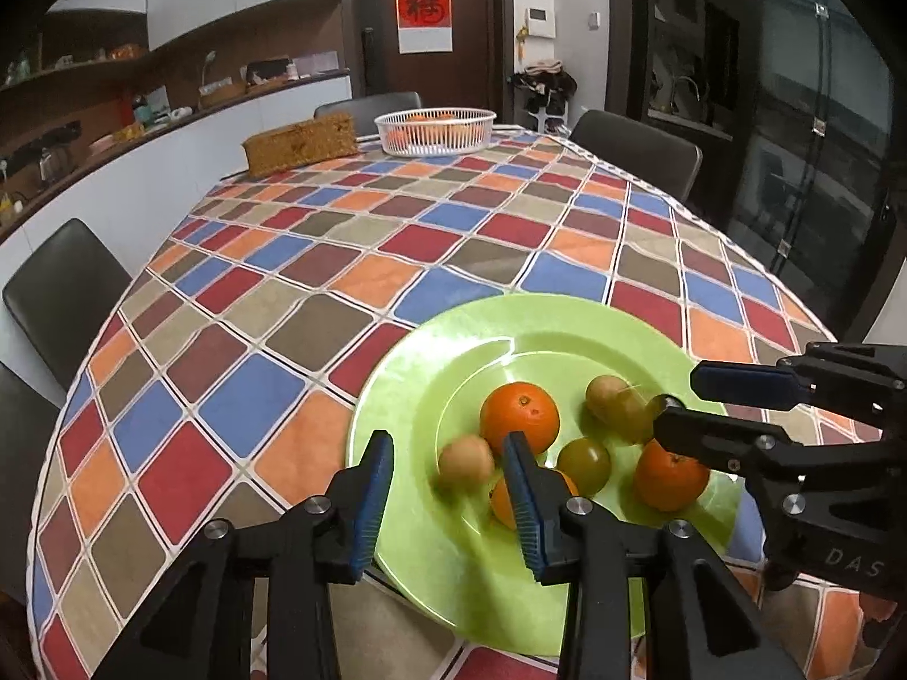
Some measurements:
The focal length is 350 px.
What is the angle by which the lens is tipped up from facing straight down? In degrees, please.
Around 46 deg.
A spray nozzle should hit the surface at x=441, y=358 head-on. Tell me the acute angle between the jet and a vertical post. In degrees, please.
Around 17 deg.
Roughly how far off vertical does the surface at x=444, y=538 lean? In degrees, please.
Around 69 deg.
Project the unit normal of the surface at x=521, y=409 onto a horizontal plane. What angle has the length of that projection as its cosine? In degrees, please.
Around 76 deg.
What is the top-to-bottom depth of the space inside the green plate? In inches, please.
Around 0.6 inches.
